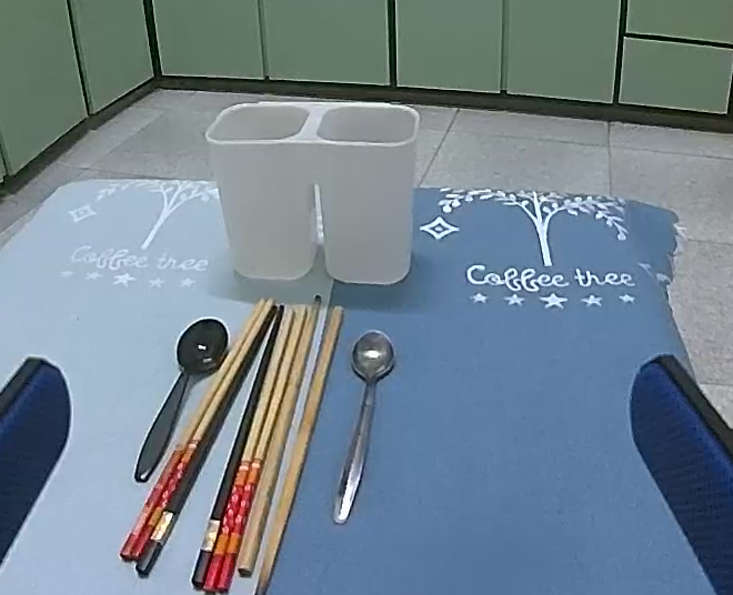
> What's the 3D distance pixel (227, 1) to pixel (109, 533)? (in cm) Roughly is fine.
216 cm.
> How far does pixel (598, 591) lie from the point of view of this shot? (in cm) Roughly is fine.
31 cm.
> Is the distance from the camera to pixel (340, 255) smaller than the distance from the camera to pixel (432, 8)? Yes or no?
Yes.
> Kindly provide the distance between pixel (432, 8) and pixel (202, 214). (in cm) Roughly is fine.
161 cm.
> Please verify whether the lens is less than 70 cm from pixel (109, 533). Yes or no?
Yes.
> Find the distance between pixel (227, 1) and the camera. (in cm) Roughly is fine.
215 cm.
